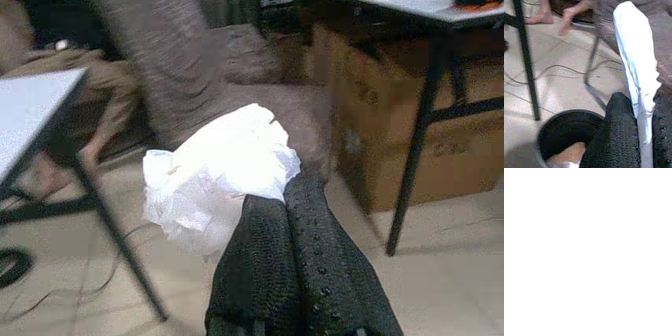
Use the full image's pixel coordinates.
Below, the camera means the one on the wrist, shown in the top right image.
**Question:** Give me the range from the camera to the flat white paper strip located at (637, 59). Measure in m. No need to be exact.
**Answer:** 0.08 m

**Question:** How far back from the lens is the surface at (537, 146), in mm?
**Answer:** 668 mm

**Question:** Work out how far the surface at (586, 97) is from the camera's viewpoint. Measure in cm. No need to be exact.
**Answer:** 112 cm

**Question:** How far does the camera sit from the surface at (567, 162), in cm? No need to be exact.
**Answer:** 79 cm

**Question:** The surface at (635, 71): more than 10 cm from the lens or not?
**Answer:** no

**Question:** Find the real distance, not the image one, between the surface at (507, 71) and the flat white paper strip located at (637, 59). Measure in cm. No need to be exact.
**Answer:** 121 cm

